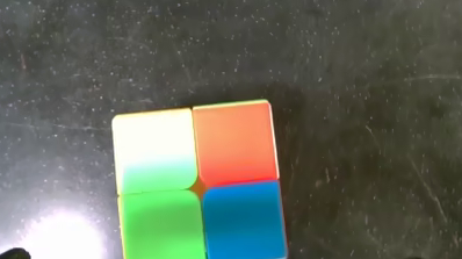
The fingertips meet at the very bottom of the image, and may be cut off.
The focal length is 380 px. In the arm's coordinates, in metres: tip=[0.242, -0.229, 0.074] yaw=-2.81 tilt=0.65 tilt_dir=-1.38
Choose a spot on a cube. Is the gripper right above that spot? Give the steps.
Cube: at (199, 189)
Going straight down, the gripper lands at: (216, 240)
Error right in the picture ~ -0.005 m
Error up in the picture ~ 0.016 m
Picture right, in the arm's axes = (cos(yaw), sin(yaw)) = (cos(-2.81), sin(-2.81)) = (-0.946, -0.326)
Picture up, in the arm's axes = (-sin(yaw), cos(yaw)) = (0.326, -0.946)
Move = error right * picture right + error up * picture up = -0.005 * (-0.946, -0.326) + 0.016 * (0.326, -0.946) = (0.010, -0.014) m
Goal = tip + move = (0.242, -0.229) + (0.010, -0.014) = (0.252, -0.243) m
Length of the move = sqrt(0.010**2 + (-0.014)**2) = 0.017 m
Lined up (within 0.02 m)? 0.017 < 0.02, so yes
